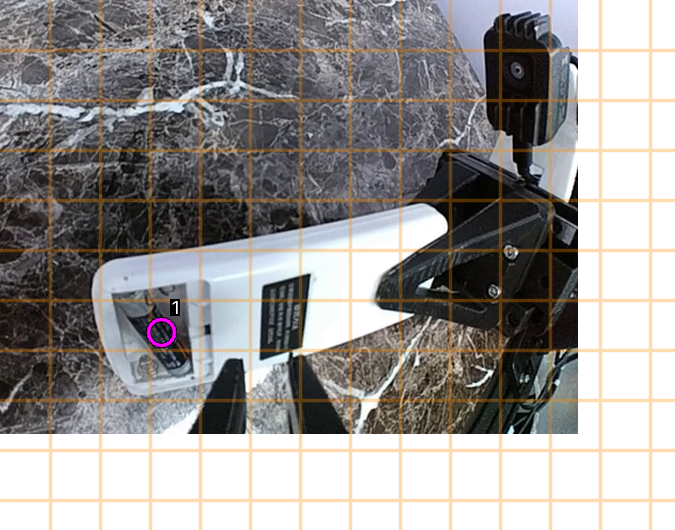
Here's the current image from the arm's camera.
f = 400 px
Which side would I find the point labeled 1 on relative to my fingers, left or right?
left

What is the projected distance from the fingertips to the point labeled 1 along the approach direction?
0.8 inches

